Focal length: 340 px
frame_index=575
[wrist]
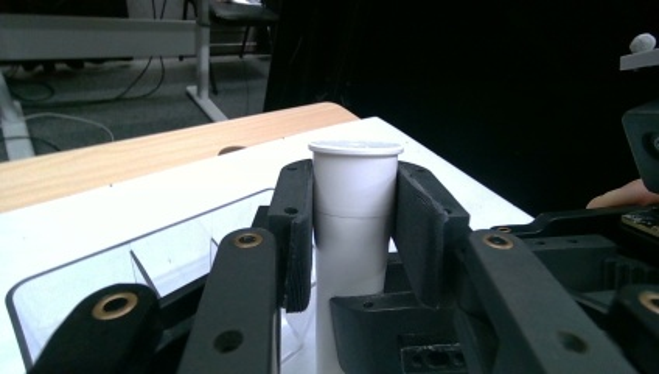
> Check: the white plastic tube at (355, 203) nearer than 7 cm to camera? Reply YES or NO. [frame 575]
NO.
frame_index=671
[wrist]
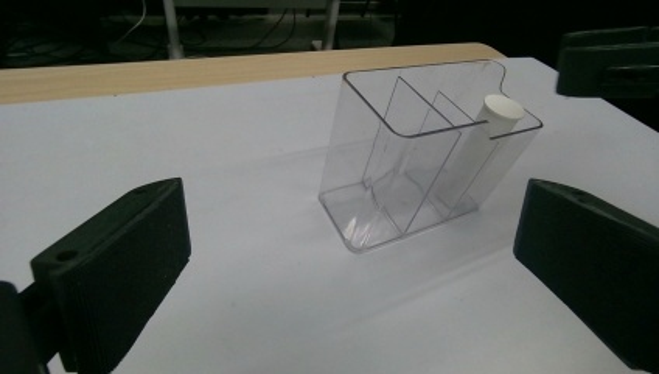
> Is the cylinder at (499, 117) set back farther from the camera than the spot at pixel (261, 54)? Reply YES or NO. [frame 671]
NO.
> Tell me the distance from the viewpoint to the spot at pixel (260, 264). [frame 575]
6.6 cm.
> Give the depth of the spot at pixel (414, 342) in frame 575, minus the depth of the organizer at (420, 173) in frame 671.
-10.1 cm.
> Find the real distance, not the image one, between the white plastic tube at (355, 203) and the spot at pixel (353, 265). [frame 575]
1.9 cm.
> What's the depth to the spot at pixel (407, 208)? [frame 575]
8.9 cm.
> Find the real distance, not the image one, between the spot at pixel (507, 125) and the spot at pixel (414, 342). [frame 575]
92.2 cm.
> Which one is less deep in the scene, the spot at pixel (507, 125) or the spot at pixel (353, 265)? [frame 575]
The spot at pixel (353, 265).
